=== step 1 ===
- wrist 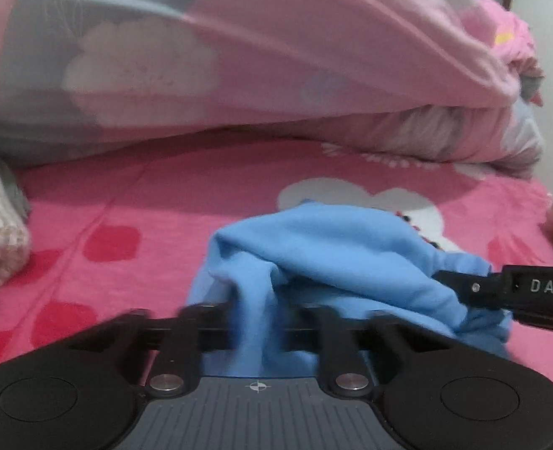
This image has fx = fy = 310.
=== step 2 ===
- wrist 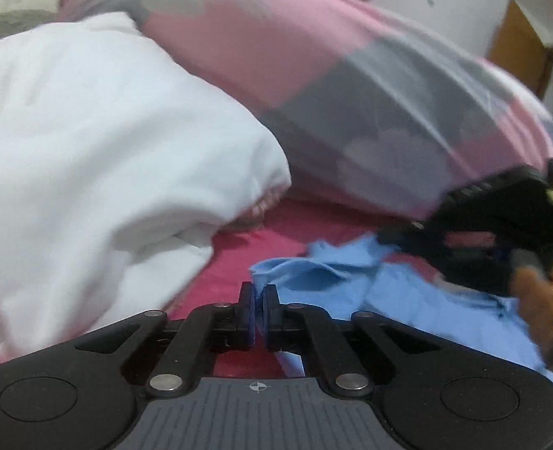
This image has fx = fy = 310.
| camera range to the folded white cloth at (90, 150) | 0.136 m |
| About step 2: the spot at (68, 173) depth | 0.124 m |
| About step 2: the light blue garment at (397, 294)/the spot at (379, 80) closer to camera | the spot at (379, 80) |
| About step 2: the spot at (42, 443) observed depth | 0.035 m |
